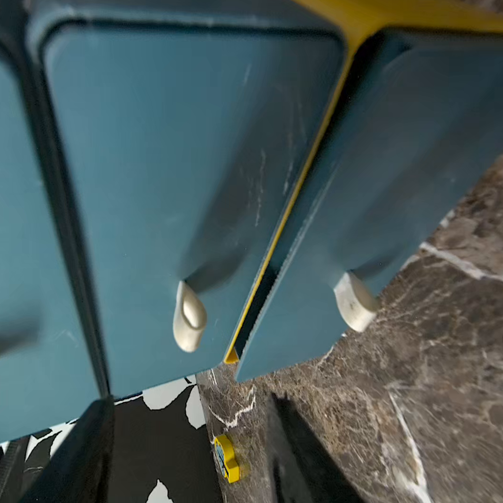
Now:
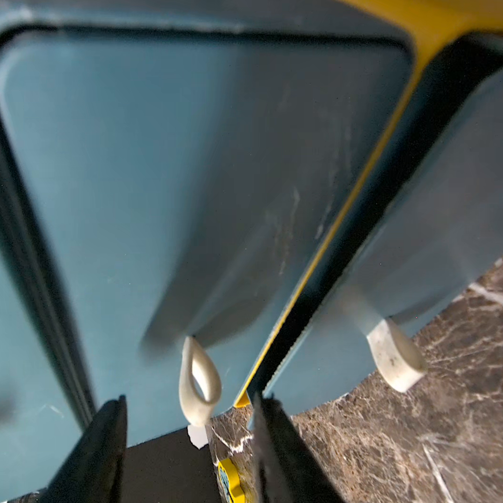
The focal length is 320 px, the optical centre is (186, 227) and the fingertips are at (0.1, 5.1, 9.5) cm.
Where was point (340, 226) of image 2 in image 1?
[303, 185]
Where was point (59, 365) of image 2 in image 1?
[77, 294]
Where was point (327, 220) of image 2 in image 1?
[291, 178]
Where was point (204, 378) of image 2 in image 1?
[194, 312]
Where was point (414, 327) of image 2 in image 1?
[378, 285]
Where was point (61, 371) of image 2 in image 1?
[78, 300]
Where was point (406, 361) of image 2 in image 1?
[362, 304]
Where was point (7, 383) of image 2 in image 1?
[36, 304]
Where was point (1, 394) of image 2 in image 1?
[31, 314]
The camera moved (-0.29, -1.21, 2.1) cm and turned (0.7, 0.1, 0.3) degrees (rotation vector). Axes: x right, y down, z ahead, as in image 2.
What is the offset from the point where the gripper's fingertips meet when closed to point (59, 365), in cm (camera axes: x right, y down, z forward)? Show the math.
Match in image 1: (77, 294)
Lens distortion: small
Corrected for the turn = (77, 294) rotated by (-0.7, -0.1, -0.3) degrees = (76, 299)
Parallax in y = 299 − 365 = -66 px
Pixels from centre = 299 − 227 = 72 px
Depth = (focal length × move down − pixels from centre × move ahead) / parallax = (320 × (-1.21) − 72 × 2.1) / (-66) = (-387.2 − 151.2) / (-66) = -538.4 / (-66) = 8.2 cm
Right of the camera ≈ -3.2 cm
Down from the camera ≈ 3.3 cm
From the fingertips = (right, down, depth) − fingertips = (-3.2, 3.3, 8.2) − (0.1, 5.1, 9.5) = (-3.3, -1.8, -1.3) cm
Between the fingers? no
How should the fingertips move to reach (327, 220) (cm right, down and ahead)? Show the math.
Match in image 1: (291, 178)
Lens distortion: small
Corrected for the turn = (291, 178) rotated by (-0.7, -0.1, -0.3) degrees = (290, 181)
Parallax in y = 181 − 220 = -39 px
Pixels from centre = 181 − 227 = -46 px
Depth = (focal length × move down − pixels from centre × move ahead) / parallax = (320 × (-1.21) − (-46) × 2.1) / (-39) = (-387.2 − (-96.6)) / (-39) = -290.6 / (-39) = 7.5 cm
Right of the camera = (x − centre x) × depth / focal length = (327 − 186) × 7.5 / 320 = 3.3 cm
Down from the camera = (y − centre y) × depth / focal length = (220 − 227) × 7.5 / 320 = -0.2 cm
From the fingertips = (right, down, depth) − fingertips = (3.3, -0.2, 7.5) − (0.1, 5.1, 9.5) = (3.2, -5.3, -2.0) cm
Between the fingers? no
